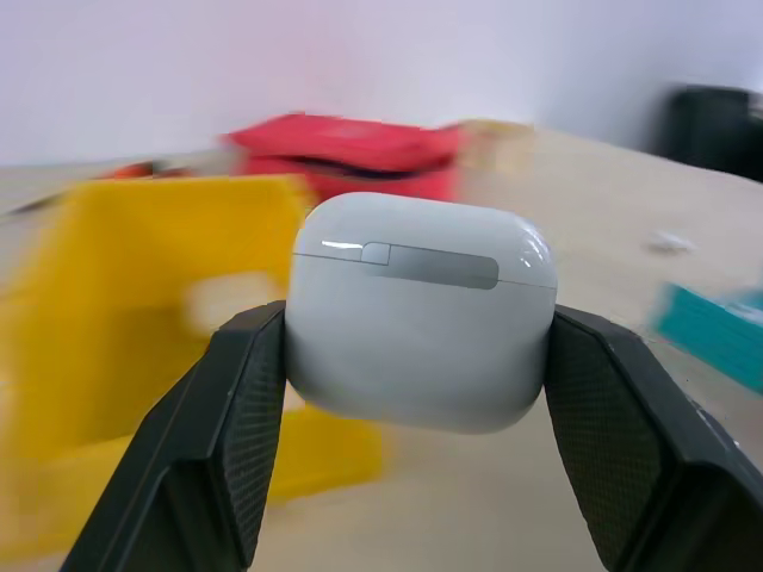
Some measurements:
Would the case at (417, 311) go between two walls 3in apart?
Yes.
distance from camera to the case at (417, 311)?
86mm.
